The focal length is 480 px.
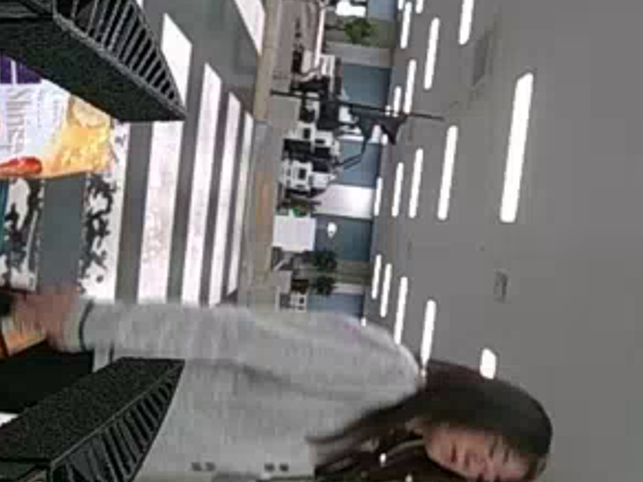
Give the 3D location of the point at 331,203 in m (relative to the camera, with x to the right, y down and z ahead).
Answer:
(0.246, -0.851, 10.908)

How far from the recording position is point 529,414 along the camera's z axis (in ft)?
2.807

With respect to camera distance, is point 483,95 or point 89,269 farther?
point 483,95

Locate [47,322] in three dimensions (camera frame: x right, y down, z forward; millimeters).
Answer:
(-419, 126, 758)

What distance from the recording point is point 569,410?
276.1 cm

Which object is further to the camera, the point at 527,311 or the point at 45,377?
the point at 527,311

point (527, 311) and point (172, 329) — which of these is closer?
point (172, 329)

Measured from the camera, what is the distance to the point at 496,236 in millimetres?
4333

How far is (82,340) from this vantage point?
2.470ft

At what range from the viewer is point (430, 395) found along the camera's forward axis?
2.819ft

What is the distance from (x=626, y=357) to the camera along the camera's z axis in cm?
228.6

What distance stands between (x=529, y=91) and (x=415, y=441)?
3748mm

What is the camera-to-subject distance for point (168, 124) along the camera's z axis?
10.600 ft

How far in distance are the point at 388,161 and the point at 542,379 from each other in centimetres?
770.5

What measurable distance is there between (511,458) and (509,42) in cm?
463.4

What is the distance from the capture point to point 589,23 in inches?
119.98

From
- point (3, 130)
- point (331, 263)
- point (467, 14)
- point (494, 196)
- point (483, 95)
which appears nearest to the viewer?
point (3, 130)

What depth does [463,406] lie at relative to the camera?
0.857m

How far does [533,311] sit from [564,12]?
7.395 ft

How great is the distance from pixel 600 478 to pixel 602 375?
0.530m

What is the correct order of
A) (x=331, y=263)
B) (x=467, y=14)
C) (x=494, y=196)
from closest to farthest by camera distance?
(x=494, y=196)
(x=467, y=14)
(x=331, y=263)

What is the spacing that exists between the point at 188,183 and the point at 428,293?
13.710 ft

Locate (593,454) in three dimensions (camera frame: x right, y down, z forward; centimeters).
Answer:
(146.9, 115.7, 246.9)
